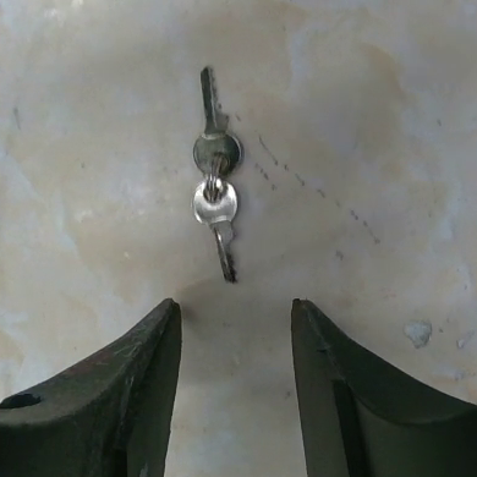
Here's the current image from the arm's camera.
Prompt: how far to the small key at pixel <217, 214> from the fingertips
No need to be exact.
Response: 1 inch

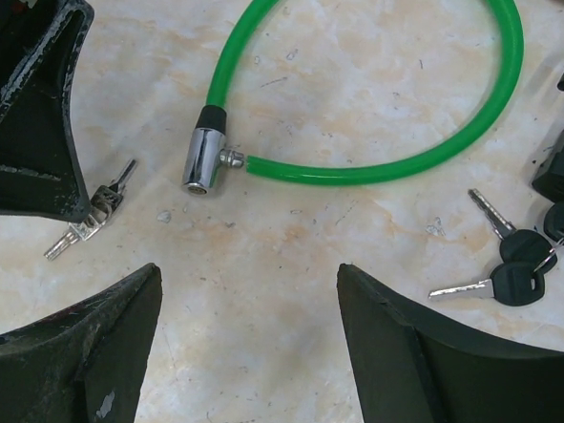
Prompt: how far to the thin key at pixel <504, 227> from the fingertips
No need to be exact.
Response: 7 inches

